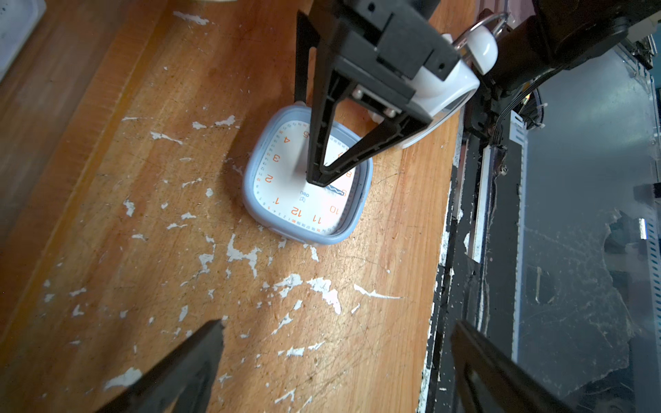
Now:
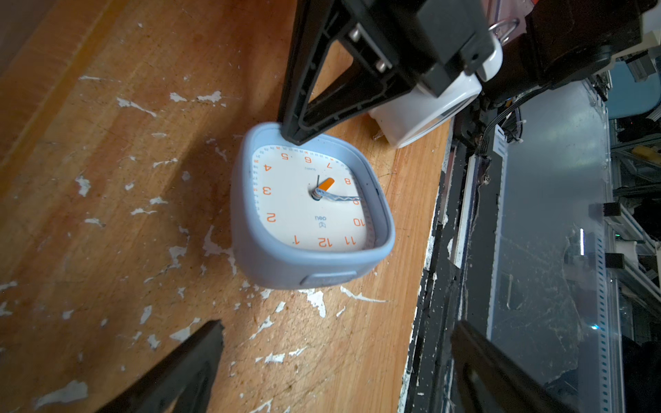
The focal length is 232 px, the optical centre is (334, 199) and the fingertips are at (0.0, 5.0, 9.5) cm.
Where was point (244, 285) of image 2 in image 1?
[264, 285]
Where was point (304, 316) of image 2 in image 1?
[321, 313]
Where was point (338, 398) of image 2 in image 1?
[357, 390]
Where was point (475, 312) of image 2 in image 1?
[498, 307]
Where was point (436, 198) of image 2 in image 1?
[449, 193]
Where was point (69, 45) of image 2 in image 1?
[112, 96]
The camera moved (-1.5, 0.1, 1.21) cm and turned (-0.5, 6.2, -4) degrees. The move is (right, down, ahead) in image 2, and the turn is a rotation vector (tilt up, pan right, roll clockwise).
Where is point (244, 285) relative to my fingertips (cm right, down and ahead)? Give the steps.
Same point in image 1: (264, 285)
Lens distortion: small
With the camera's turn undone = (264, 285) rotated by (0.5, -6.2, 4) degrees = (230, 280)
Shift in x = 230 - 244 = -14 px
Pixels from centre = 230 - 334 = -104 px
Depth = (focal length * move right - pixels from centre * move ahead) / shift = (232 * (-1.5) - (-104) * 1.21) / (-14) = (-348 - (-125.84)) / (-14) = -222.16 / (-14) = 15.9 cm
Right of the camera: about -6.2 cm
Down from the camera: about 5.5 cm
Offset = (right, down, depth) - fingertips = (-6.2, 5.5, 15.9) - (0.0, 5.0, 9.5) = (-6.2, 0.5, 6.4) cm
Would closing now pinch that exact spot? no
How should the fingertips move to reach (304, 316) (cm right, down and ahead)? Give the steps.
Same point in image 1: (321, 313)
Lens distortion: small
With the camera's turn undone = (321, 313) rotated by (0.5, -6.2, 4) degrees = (288, 310)
Shift in x = 288 - 304 = -16 px
Pixels from centre = 288 - 334 = -46 px
Depth = (focal length * move right - pixels from centre * move ahead) / shift = (232 * (-1.5) - (-46) * 1.21) / (-16) = (-348 - (-55.66)) / (-16) = -292.34 / (-16) = 18.3 cm
Right of the camera: about -2.3 cm
Down from the camera: about 8.6 cm
Offset = (right, down, depth) - fingertips = (-2.3, 8.6, 18.3) - (0.0, 5.0, 9.5) = (-2.3, 3.6, 8.8) cm
Would closing now pinch that exact spot? no
